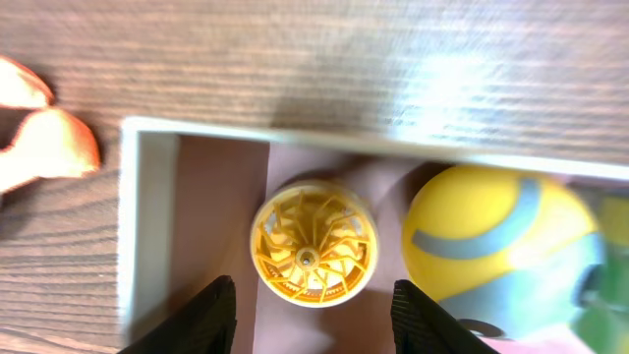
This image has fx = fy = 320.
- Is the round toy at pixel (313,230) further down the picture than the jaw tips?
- No.
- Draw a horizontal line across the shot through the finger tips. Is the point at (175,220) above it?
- Yes.
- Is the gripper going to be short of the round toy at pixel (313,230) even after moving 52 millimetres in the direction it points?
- No.
